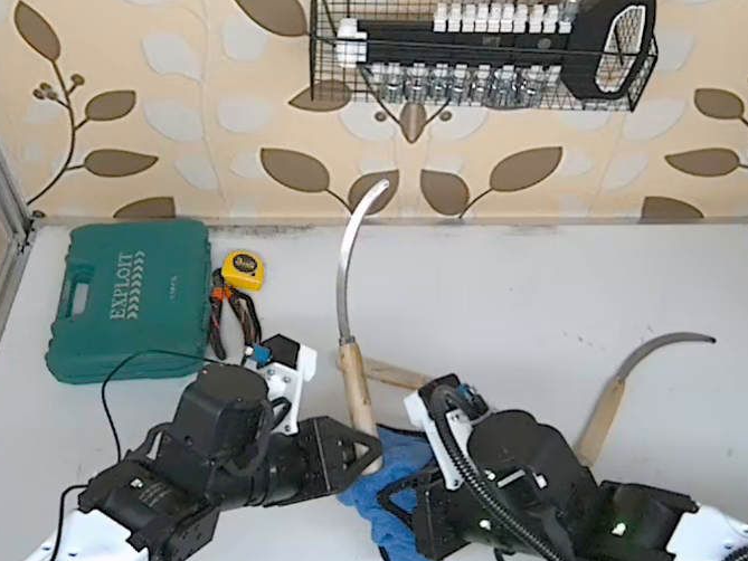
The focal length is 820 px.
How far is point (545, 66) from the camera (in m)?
0.88
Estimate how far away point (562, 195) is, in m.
1.23
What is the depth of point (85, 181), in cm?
121.0
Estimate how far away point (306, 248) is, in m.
1.23
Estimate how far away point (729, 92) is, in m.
1.10
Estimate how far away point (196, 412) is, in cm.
60.8
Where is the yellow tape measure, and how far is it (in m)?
(243, 268), 1.146 m
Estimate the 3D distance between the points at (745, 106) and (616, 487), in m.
0.71
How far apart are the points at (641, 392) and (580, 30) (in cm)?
46.4
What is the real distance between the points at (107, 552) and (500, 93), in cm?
61.9
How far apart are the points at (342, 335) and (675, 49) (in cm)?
58.8
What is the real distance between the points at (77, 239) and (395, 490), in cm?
64.6
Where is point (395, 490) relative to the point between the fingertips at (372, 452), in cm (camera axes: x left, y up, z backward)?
-2.0, -3.0, 2.9
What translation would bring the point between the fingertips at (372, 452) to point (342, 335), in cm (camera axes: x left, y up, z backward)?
2.9, 11.0, -3.3
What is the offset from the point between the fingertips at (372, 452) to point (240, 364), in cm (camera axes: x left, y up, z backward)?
10.7, 9.3, 13.2
